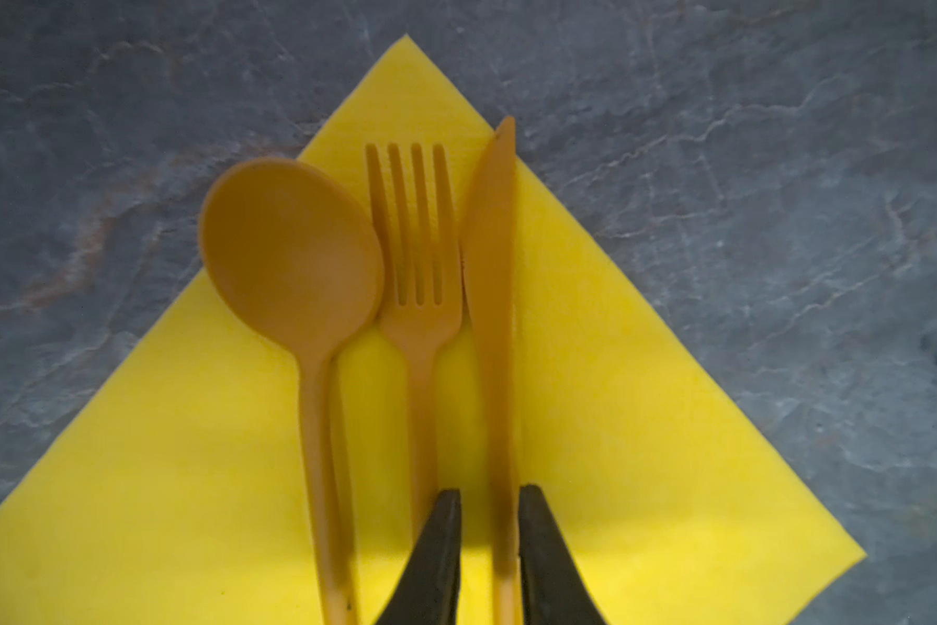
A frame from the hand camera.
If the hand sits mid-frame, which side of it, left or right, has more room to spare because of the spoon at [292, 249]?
right
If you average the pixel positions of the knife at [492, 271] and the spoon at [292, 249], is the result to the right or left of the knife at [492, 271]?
left
